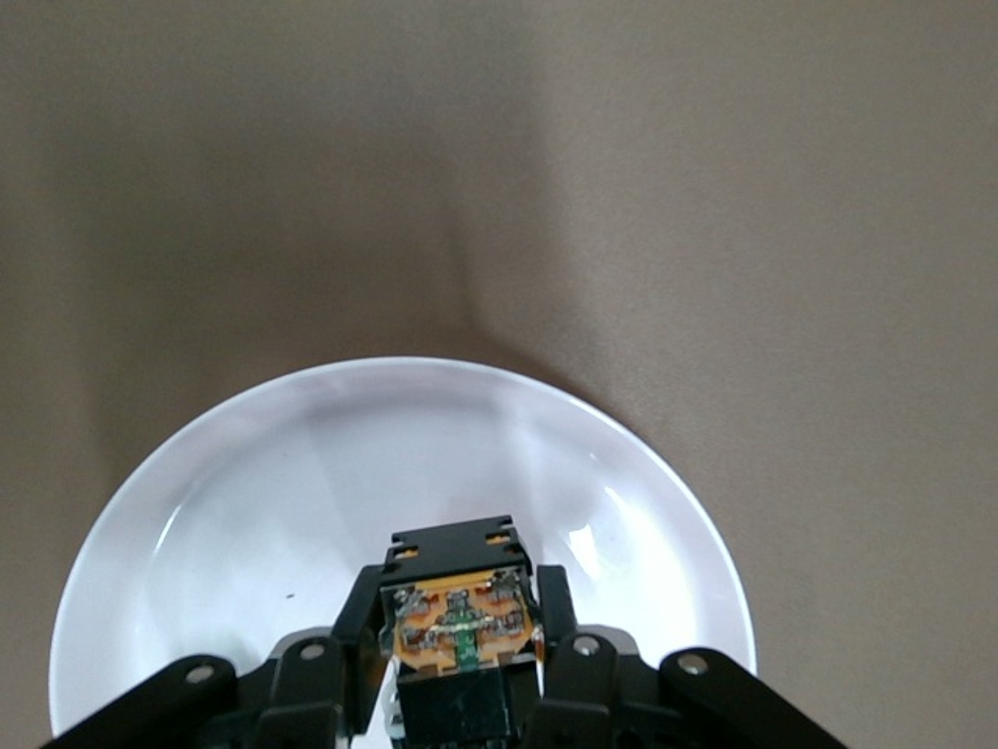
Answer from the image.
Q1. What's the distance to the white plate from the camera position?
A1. 6.4 inches.

